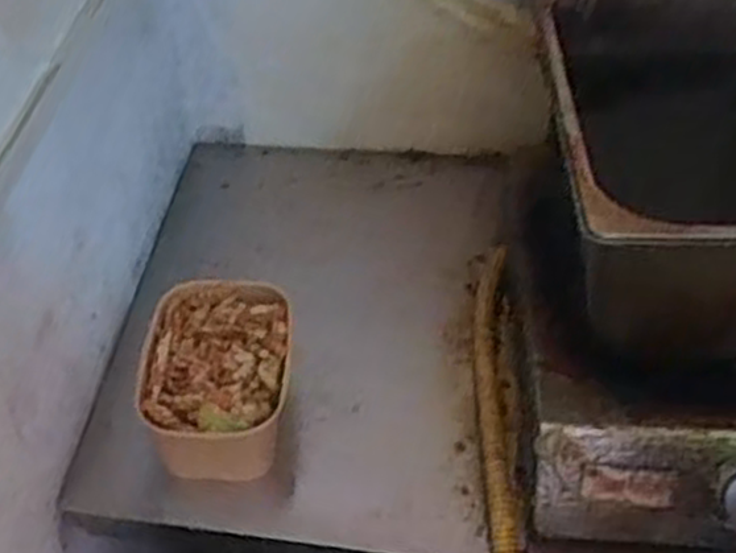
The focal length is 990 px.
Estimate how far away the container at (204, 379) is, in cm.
81.7
